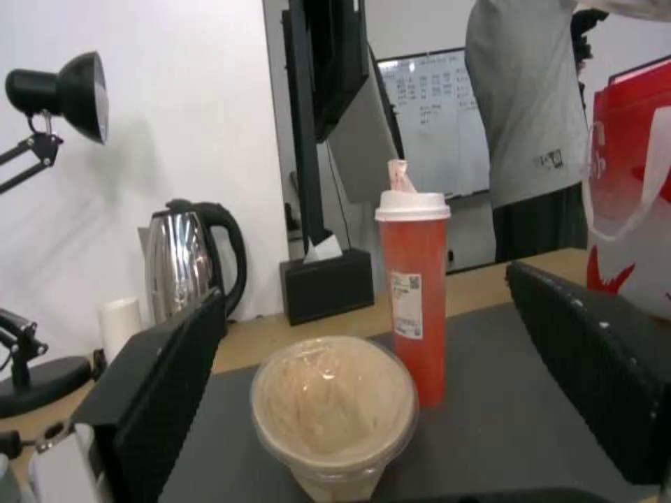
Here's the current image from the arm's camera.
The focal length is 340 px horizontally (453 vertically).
Input: How far away does the cup at <414, 293> sit from the point where this was shot?
Output: about 38.0 cm
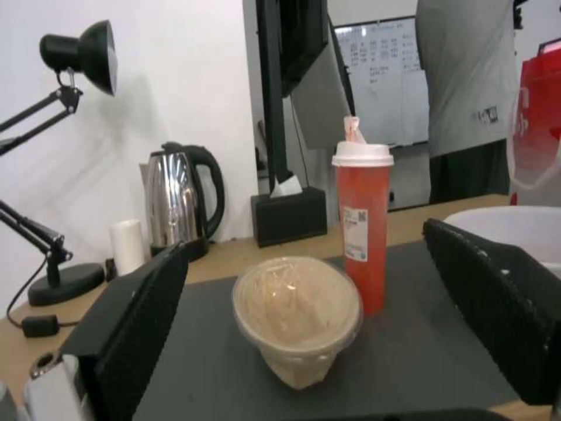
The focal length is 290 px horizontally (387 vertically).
Input: How far away does the cup at <363, 228> sit from the point where this was shot?
Output: about 39.9 cm
